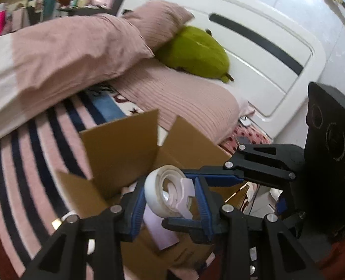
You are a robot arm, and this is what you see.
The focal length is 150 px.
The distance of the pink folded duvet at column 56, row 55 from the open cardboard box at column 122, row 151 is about 359 mm.
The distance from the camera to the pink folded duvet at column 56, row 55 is 276 mm.
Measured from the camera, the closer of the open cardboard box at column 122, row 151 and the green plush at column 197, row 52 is the open cardboard box.
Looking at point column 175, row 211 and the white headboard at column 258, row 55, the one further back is the white headboard at column 258, row 55.
